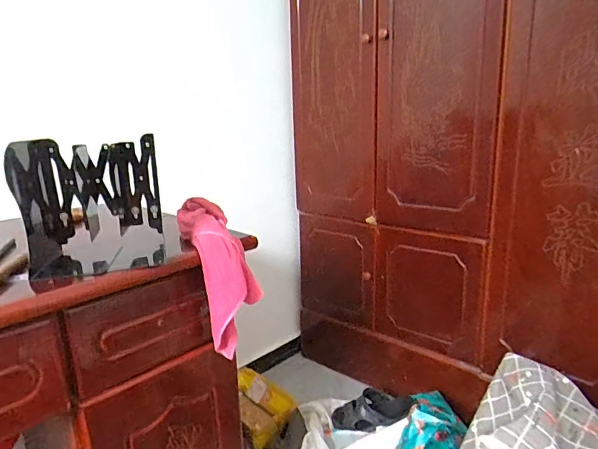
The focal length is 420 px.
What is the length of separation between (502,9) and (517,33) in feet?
0.264

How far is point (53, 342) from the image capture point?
1.970 feet

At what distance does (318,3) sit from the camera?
4.692 feet

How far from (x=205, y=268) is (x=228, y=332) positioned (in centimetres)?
12.9

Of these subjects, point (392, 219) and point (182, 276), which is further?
point (392, 219)

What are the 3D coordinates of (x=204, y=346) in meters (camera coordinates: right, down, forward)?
(-0.177, 0.229, 0.793)

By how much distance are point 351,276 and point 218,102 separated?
82.9cm

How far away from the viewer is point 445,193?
4.310 feet

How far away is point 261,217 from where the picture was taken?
69.79 inches

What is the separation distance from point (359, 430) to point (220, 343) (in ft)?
2.477

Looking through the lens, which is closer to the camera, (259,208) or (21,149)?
(21,149)

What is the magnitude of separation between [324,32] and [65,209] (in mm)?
1058

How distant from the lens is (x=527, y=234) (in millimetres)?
1155

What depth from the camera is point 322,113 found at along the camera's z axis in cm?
151.4

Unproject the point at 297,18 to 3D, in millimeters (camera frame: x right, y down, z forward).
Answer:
(-6, -733, 1503)

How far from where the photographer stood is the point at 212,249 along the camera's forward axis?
27.55 inches

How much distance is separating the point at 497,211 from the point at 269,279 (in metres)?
0.985

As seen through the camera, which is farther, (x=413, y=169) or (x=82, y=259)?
(x=413, y=169)

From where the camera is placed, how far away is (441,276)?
1.354 meters

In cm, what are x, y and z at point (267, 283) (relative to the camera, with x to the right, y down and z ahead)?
(-13.8, 25.6, 184.6)

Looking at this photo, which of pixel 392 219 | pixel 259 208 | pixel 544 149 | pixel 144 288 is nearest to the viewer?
pixel 144 288

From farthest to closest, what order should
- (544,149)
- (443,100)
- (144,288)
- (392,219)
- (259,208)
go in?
(259,208) → (392,219) → (443,100) → (544,149) → (144,288)

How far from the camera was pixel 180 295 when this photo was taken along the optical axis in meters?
0.743
